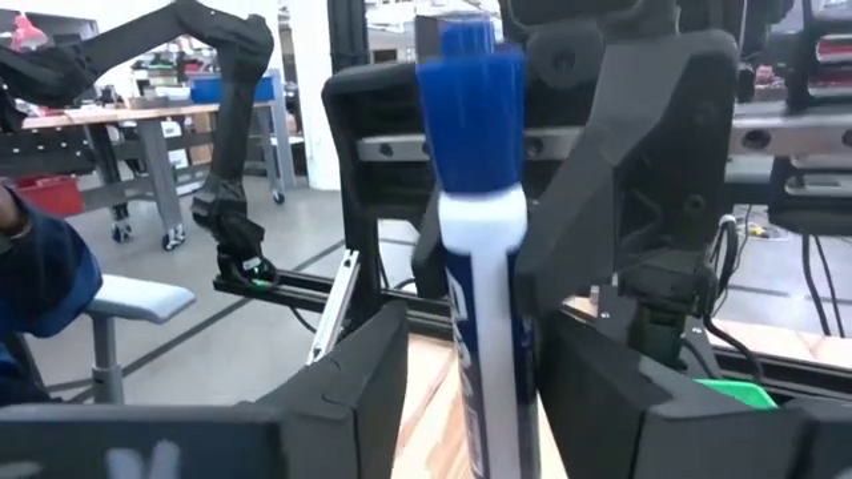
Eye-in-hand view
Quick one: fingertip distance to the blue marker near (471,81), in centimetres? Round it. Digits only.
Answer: 6
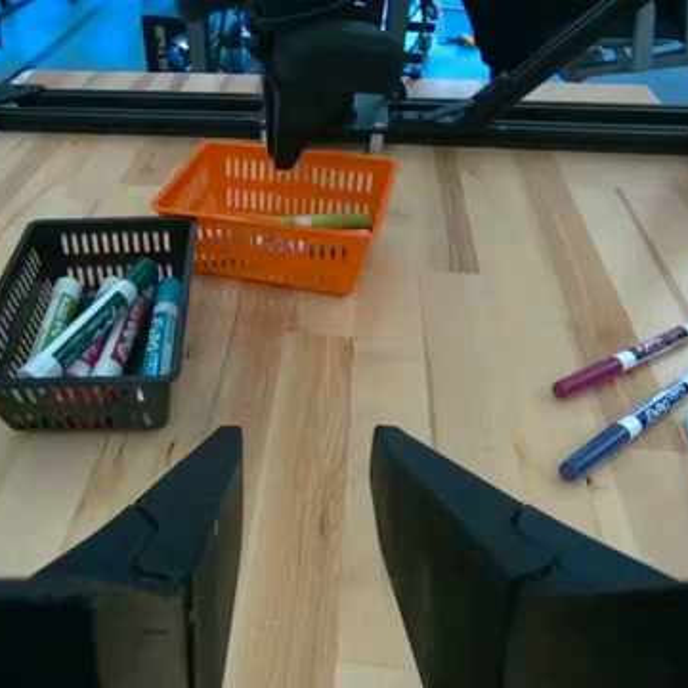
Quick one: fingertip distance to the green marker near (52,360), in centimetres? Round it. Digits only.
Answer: 26
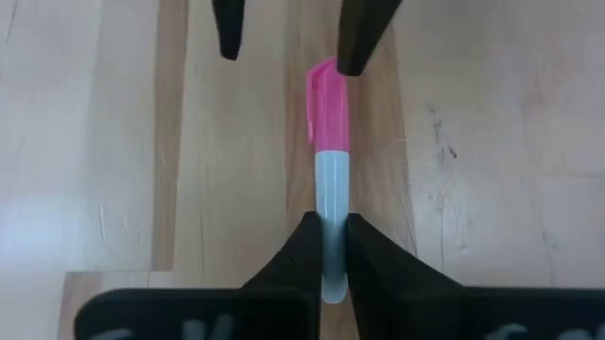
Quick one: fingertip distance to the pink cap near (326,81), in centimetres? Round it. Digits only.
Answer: 5
